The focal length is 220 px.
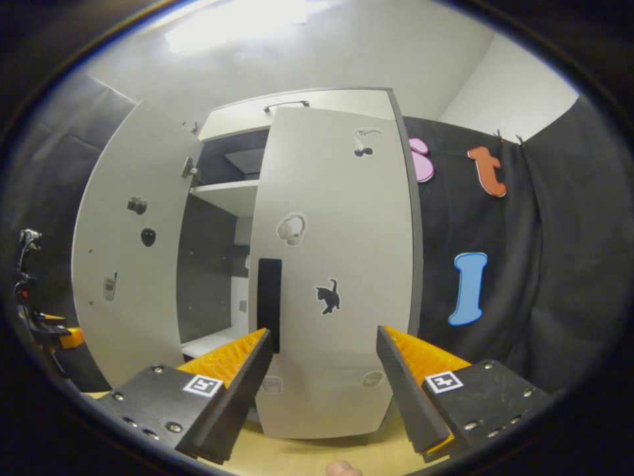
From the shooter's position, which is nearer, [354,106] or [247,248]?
[354,106]

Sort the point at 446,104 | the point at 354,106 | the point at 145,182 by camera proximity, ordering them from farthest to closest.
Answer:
the point at 446,104, the point at 354,106, the point at 145,182

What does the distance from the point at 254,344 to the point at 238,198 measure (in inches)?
19.27

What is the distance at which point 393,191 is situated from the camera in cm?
36.3

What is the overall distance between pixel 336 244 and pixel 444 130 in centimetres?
91.9

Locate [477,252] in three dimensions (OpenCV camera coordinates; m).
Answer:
(0.633, 0.059, 0.660)

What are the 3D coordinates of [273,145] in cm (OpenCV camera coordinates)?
(-8.5, -20.2, 36.8)

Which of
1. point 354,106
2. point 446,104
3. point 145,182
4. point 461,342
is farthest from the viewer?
point 446,104

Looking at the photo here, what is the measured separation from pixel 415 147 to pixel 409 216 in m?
0.614

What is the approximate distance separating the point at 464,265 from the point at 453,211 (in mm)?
242

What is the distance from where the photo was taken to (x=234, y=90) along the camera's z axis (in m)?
1.176

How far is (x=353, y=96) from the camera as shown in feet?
1.401

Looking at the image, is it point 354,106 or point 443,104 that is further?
point 443,104

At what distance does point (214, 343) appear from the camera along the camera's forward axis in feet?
1.527

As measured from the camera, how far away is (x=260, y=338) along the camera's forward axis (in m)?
0.133

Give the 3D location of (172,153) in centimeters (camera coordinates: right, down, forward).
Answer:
(-32.1, -21.4, 35.6)

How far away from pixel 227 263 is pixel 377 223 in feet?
1.711

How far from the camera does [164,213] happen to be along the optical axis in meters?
0.367

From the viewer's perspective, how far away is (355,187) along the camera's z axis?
0.363 m

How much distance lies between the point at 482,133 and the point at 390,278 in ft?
3.493

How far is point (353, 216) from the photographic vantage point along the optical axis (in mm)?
356

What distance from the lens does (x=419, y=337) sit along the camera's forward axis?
0.682m

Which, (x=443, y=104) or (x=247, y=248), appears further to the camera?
(x=443, y=104)
